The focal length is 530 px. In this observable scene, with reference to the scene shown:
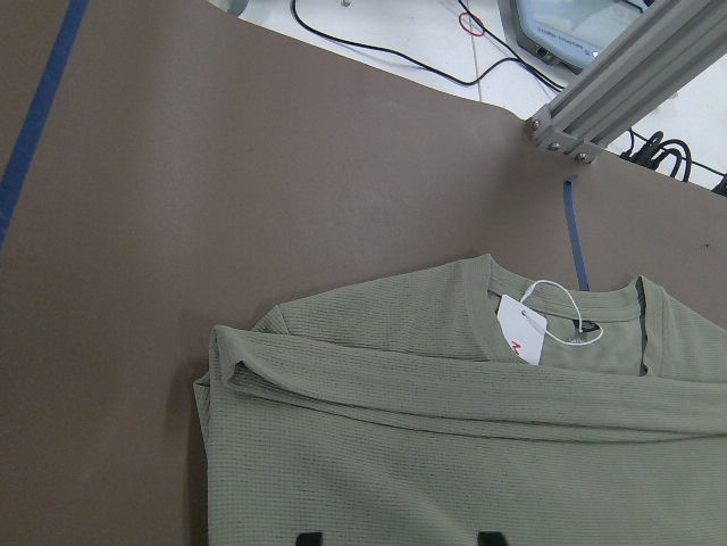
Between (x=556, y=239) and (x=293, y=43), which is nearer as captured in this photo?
(x=293, y=43)

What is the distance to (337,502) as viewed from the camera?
27.5 cm

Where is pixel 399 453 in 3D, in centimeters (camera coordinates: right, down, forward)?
(2.0, 10.1, 30.2)

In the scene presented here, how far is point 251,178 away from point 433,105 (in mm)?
185

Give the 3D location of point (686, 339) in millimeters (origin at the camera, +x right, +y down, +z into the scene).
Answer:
(278, 55, 454)

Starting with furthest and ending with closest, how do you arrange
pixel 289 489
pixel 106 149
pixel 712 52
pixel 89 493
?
pixel 712 52
pixel 106 149
pixel 289 489
pixel 89 493

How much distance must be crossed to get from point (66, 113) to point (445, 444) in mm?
294

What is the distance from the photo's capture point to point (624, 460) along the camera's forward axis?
1.206 feet

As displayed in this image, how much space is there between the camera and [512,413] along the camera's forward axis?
1.130 ft

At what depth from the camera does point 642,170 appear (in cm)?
53.8

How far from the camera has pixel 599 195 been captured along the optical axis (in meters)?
0.49

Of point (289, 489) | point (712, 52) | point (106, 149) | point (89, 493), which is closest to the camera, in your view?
point (89, 493)

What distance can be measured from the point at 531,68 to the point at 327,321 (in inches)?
22.68

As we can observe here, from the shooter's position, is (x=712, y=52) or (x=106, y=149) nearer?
(x=106, y=149)

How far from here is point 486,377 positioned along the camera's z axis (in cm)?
34.8

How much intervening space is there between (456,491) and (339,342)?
0.11 m

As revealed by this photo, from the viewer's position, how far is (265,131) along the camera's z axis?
1.174 feet

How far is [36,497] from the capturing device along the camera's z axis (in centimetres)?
22.4

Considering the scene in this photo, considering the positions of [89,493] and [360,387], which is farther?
[360,387]

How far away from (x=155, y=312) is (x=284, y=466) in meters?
0.10

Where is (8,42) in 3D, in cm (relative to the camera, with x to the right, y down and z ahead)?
(-20.9, -13.7, 30.7)

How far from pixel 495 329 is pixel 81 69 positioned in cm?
31.3

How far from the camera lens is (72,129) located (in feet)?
0.99
